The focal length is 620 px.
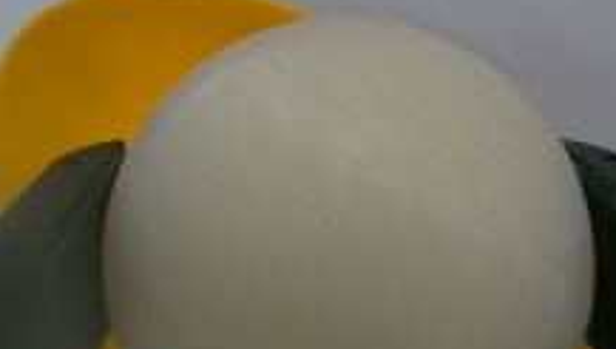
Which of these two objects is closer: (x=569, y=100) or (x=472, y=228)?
(x=472, y=228)

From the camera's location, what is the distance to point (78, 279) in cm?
7.5

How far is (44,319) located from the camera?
6.6 centimetres

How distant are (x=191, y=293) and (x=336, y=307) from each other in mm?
18

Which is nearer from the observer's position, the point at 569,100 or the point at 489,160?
the point at 489,160

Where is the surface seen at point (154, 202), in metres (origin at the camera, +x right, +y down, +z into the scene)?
(-0.019, 0.004, 0.077)

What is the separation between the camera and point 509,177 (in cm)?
7.8

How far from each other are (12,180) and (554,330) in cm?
9.6

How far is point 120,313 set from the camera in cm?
8.1

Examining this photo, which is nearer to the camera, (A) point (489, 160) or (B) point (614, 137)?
(A) point (489, 160)

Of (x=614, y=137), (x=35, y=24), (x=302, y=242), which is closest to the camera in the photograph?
(x=302, y=242)

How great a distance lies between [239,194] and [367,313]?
0.067 ft

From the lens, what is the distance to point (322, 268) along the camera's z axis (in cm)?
7.3

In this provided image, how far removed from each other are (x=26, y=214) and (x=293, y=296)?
34 millimetres

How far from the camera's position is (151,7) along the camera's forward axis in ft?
0.405

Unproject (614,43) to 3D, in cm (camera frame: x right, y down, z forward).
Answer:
(8.5, -3.6, 17.3)

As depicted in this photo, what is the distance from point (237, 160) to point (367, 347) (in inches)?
1.05

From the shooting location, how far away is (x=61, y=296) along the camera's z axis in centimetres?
7.0

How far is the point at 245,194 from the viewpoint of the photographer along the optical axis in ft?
0.243

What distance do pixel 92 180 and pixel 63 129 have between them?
0.050m

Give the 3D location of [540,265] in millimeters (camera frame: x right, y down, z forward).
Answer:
(28, 11, 77)

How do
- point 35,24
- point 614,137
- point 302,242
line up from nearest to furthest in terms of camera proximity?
point 302,242 → point 35,24 → point 614,137

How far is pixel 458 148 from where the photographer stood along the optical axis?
0.252 ft
